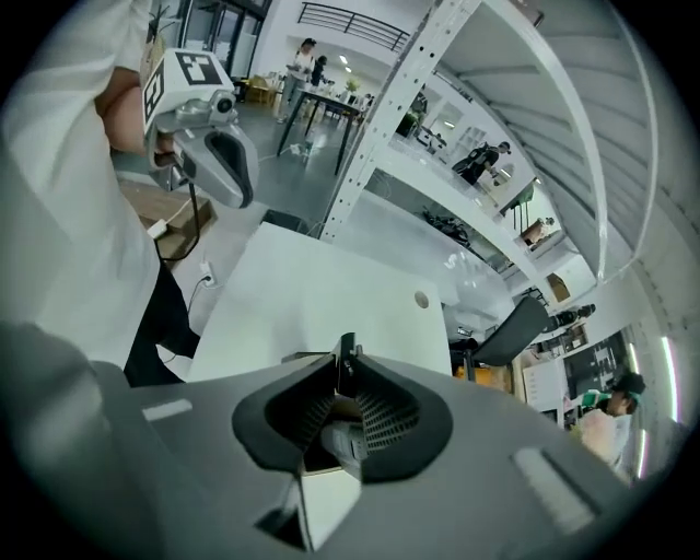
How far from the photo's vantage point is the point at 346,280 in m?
0.419

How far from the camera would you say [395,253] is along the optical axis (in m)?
0.727

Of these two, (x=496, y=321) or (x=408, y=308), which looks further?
(x=496, y=321)

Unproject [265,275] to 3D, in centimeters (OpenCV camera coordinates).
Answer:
(-18.0, 0.2, 34.2)

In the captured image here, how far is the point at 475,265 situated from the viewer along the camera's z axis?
3.672 ft

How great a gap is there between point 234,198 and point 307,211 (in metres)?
1.345

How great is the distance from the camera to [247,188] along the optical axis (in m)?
0.140

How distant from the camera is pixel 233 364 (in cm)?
23.3

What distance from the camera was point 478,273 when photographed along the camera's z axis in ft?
3.521

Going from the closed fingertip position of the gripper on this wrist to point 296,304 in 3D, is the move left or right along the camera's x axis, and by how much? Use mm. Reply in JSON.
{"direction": "left", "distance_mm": 99}

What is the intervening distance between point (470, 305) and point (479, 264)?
2.019 feet

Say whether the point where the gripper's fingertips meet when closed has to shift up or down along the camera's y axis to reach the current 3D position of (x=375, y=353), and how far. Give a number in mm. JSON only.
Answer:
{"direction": "down", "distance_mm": 124}

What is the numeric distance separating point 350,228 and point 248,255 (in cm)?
43.9

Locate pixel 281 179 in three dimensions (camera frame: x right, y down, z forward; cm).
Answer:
(-64.5, -92.9, 144.2)

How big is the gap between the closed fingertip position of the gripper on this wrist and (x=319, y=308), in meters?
0.253

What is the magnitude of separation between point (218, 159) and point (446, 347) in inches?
24.42

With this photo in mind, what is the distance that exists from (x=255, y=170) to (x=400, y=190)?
2.738 m

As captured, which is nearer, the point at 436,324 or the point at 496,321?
the point at 436,324

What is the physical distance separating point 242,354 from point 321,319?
16.6cm

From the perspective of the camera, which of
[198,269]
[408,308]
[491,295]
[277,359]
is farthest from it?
[491,295]

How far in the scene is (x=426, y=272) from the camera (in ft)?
2.487

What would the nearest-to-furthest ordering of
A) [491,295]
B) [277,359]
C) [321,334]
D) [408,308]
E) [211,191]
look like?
[211,191] < [277,359] < [321,334] < [408,308] < [491,295]

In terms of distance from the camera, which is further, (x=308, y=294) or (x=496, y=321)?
(x=496, y=321)

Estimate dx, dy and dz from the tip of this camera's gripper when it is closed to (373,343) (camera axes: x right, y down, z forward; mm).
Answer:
(66, 105, 248)

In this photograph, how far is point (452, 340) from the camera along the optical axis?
111.0 centimetres

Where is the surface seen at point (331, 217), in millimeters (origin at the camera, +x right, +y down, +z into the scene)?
(-42, -159, 446)

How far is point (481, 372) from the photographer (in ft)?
2.390
